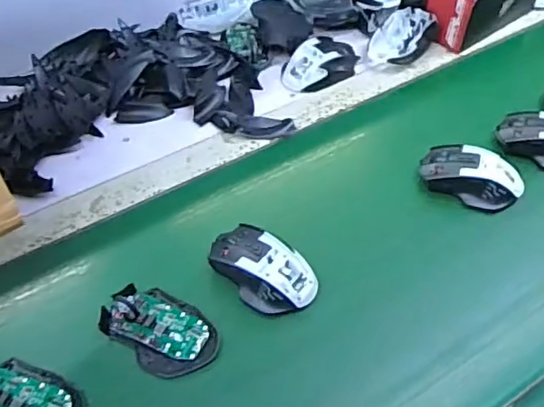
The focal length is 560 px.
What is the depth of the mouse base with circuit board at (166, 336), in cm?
54.2
